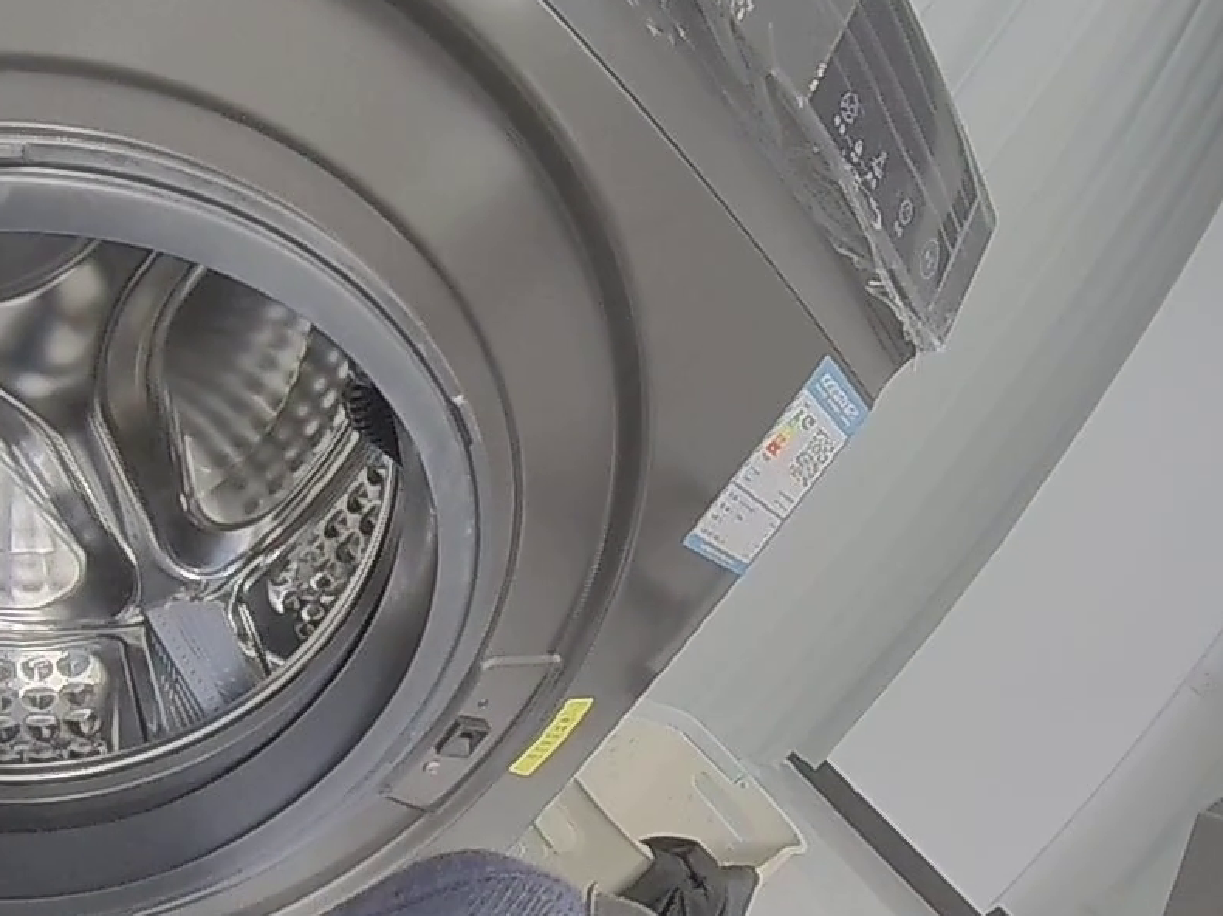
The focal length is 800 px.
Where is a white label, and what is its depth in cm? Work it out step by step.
Position in the image: (818, 426)
Edge pixels: (712, 561), (850, 384)
Apparent span = √((850 − 712)² + (561 − 384)²) = 224 px
Actual span ≈ 11.0 cm
Depth = focal length × actual span / apparent span = 800 × 11.0 / 224 = 39.3 cm
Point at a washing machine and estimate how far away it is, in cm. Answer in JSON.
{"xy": [177, 153], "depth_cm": 18.2}
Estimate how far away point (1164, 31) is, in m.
1.390
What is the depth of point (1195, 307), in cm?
205.4
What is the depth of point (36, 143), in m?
0.160
